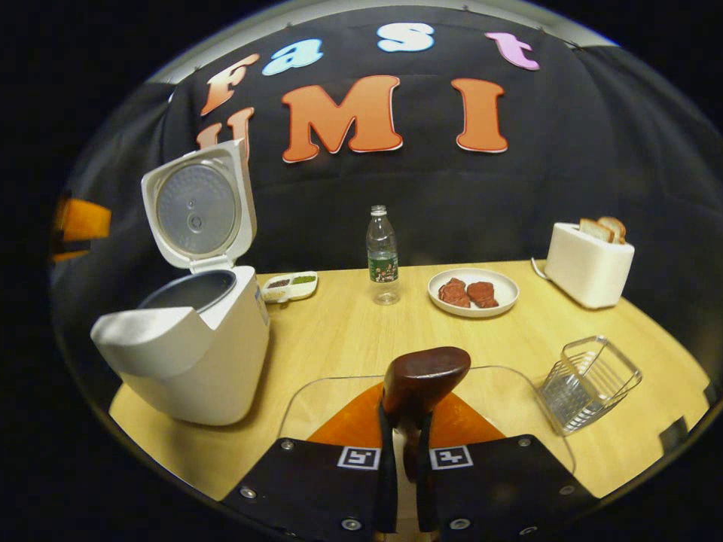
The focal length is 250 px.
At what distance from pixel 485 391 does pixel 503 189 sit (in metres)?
0.622

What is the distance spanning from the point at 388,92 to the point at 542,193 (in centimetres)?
58.1

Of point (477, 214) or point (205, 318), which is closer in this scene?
point (205, 318)

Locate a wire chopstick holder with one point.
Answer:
(588, 382)

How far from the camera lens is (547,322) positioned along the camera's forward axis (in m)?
0.343

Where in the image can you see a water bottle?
(382,256)

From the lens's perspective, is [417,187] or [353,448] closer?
[353,448]

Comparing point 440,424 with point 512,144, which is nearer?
point 440,424

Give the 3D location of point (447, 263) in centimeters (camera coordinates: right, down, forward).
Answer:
(26.6, -2.9, 71.5)

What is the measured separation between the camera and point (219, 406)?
0.196 metres

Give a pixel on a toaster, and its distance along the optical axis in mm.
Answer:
(589,263), 316 mm

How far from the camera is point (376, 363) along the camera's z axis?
1.122 feet

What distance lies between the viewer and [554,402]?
179 millimetres

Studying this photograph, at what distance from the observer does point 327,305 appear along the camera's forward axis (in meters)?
0.549

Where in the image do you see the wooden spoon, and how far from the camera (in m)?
(422,379), 0.075 m

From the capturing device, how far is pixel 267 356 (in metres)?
0.388

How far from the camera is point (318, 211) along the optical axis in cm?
71.4

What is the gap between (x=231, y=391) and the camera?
8.70 inches

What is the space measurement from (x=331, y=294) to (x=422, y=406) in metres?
0.523

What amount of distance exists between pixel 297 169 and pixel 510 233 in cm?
69.0

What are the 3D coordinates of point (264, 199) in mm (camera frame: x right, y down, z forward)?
(-323, -259, 716)
